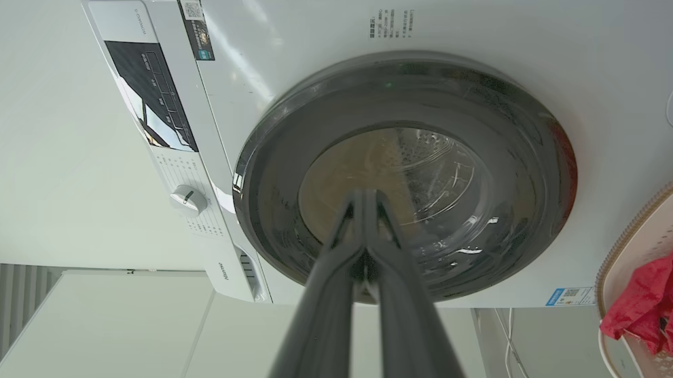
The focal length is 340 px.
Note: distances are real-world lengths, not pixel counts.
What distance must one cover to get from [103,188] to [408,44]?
1.461m

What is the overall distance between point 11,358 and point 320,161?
5.961 ft

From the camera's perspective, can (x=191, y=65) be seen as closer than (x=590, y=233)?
Yes

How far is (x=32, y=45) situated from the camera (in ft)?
3.356

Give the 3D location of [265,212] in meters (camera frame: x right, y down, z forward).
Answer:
(-0.103, 0.033, 0.502)

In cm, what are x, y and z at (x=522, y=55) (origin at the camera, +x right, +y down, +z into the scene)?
(20.9, -15.1, 35.8)

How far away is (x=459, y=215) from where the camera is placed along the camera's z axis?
573 millimetres

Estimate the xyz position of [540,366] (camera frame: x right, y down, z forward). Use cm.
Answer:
(63.4, 55.7, 99.9)

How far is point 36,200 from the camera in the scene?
1.476m

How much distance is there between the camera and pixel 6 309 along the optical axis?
6.124 feet

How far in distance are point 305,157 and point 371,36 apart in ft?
0.562

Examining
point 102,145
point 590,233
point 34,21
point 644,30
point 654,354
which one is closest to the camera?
point 644,30

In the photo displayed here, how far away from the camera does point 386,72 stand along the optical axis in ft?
1.126

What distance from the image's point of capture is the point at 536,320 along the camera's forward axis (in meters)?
1.027

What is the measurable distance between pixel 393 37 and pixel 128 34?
307mm

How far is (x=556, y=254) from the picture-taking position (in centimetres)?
57.5

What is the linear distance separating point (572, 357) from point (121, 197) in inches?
65.50

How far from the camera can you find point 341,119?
39.7 cm

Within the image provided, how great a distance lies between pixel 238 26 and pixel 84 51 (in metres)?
0.952

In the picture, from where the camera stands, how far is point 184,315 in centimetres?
155.1

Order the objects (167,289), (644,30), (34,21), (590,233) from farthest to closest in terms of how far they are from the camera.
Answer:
(167,289) → (34,21) → (590,233) → (644,30)
